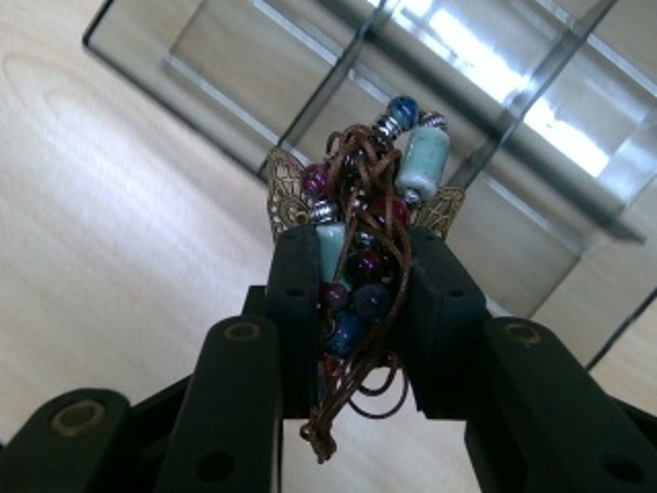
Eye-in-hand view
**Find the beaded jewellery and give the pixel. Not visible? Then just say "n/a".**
(368, 247)

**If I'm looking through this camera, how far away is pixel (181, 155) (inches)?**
7.0 inches

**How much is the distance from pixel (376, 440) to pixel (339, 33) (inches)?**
6.5 inches

